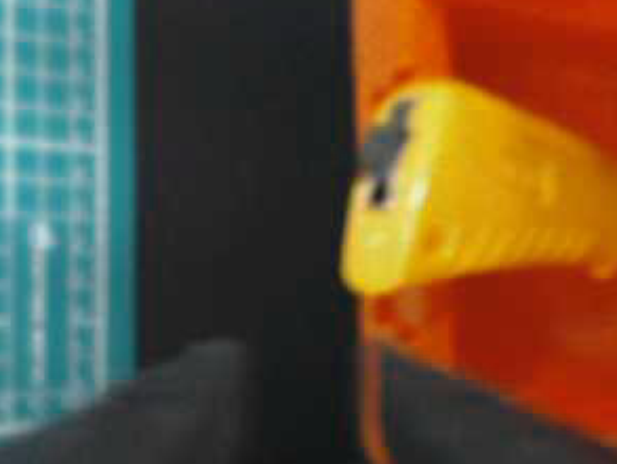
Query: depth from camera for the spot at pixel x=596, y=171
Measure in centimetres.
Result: 28.3 centimetres.
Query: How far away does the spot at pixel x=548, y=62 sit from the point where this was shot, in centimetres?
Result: 30.4 centimetres.
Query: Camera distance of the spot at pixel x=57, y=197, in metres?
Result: 0.342 metres.
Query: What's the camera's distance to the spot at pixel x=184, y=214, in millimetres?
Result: 366 millimetres.
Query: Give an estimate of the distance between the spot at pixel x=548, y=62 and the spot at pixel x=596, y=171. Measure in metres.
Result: 0.033 metres.
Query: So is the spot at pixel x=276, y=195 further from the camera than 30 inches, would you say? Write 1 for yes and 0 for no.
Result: 0
